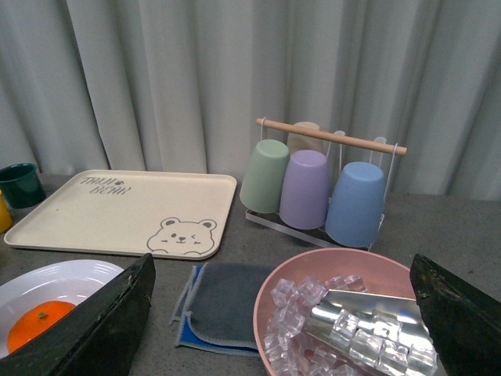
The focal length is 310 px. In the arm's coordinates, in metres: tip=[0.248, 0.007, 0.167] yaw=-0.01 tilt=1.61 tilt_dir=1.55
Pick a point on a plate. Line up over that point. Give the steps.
Plate: at (68, 281)
Going straight down, the gripper lands: below the picture
Error right in the picture ~ -0.269 m
Error up in the picture ~ 0.246 m
Picture right, in the arm's axes = (cos(yaw), sin(yaw)) = (cos(-0.01), sin(-0.01)) = (1.000, -0.010)
Picture up, in the arm's axes = (-sin(yaw), cos(yaw)) = (0.010, 1.000)
Move = error right * picture right + error up * picture up = -0.269 * (1.000, -0.010) + 0.246 * (0.010, 1.000) = (-0.267, 0.249) m
Goal = tip + move = (0.248, 0.007) + (-0.267, 0.249) = (-0.019, 0.256) m
Length of the move = sqrt((-0.267)**2 + 0.249**2) = 0.365 m
Lined up to begin with (within 0.02 m)? 0.365 >= 0.02, so no
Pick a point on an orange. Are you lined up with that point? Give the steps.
Orange: at (39, 319)
Going straight down, the gripper lands: below the picture
Error right in the picture ~ -0.250 m
Error up in the picture ~ 0.161 m
Picture right, in the arm's axes = (cos(yaw), sin(yaw)) = (cos(-0.01), sin(-0.01)) = (1.000, -0.010)
Picture up, in the arm's axes = (-sin(yaw), cos(yaw)) = (0.010, 1.000)
Move = error right * picture right + error up * picture up = -0.250 * (1.000, -0.010) + 0.161 * (0.010, 1.000) = (-0.248, 0.164) m
Goal = tip + move = (0.248, 0.007) + (-0.248, 0.164) = (0.000, 0.171) m
Length of the move = sqrt((-0.248)**2 + 0.164**2) = 0.297 m
Lined up (within 0.02 m)? 0.297 >= 0.02, so no
